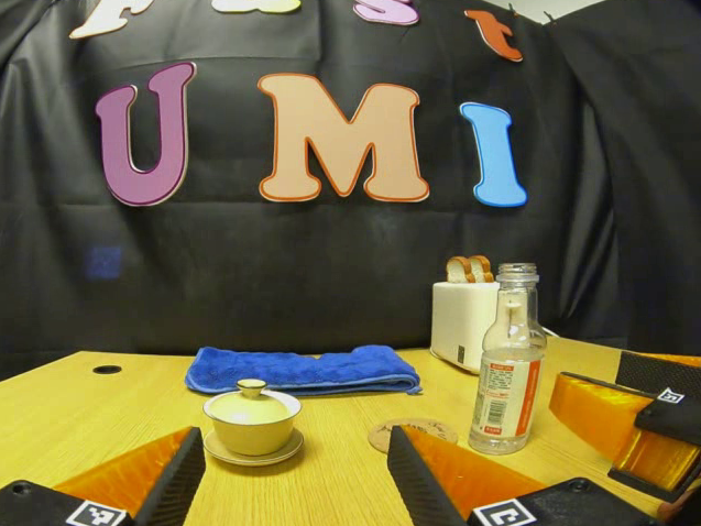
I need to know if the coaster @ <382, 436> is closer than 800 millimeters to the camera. Yes.
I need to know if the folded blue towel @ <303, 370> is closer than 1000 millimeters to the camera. Yes.
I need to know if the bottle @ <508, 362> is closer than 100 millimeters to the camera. No.
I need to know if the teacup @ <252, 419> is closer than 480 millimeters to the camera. Yes.
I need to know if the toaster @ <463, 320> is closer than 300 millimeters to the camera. No.
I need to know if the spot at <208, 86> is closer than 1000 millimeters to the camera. Yes.
